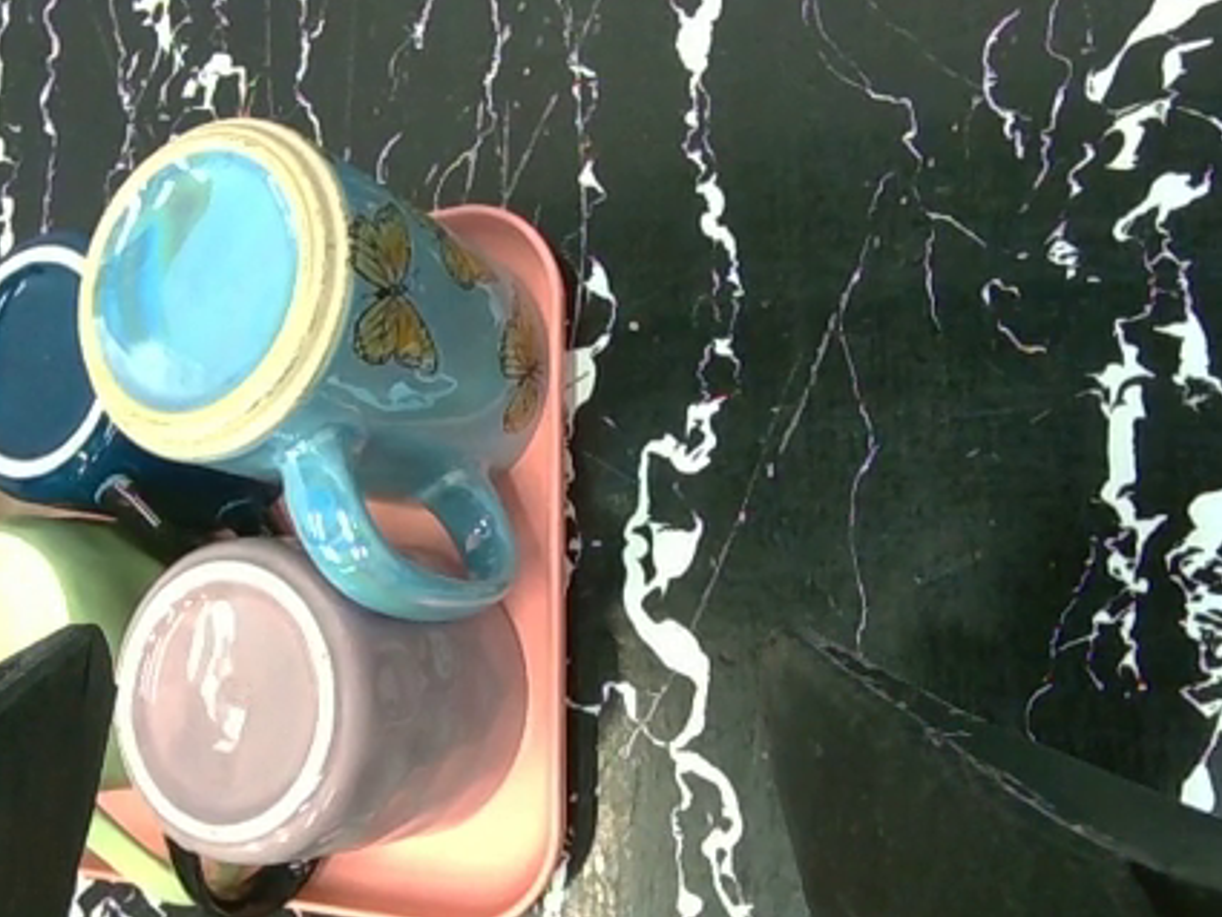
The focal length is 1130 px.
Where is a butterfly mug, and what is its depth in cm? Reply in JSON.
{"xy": [283, 326], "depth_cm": 25.1}
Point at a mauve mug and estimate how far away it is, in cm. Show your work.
Position in the image: (297, 722)
Opposite edges: (320, 576), (320, 855)
Apparent size = 855 − 576 = 279 px
Actual size ≈ 6.8 cm
Depth = focal length × actual size ÷ apparent size = 1130 × 6.8 ÷ 279 = 27.5 cm
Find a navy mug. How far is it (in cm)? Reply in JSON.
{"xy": [41, 435], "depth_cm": 32.8}
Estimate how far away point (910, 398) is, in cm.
29.6
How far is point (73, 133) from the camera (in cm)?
46.5
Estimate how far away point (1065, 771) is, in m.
0.09
